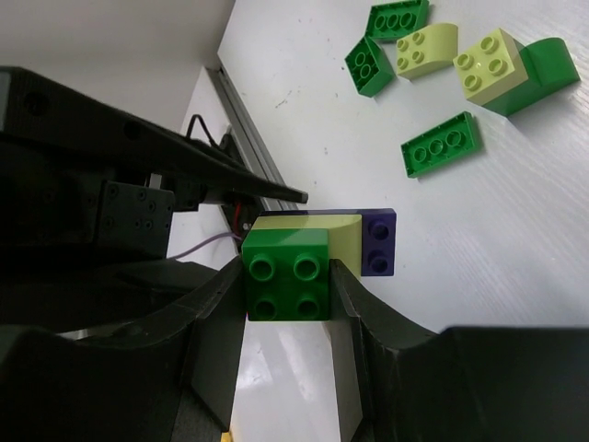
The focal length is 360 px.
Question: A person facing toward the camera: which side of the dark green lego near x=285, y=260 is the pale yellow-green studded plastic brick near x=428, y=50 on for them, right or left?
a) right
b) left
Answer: b) left

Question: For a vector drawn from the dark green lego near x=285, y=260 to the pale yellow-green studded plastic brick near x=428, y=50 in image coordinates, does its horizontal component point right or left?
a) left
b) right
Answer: b) right

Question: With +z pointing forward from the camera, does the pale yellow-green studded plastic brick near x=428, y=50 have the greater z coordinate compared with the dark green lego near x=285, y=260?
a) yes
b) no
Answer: a) yes

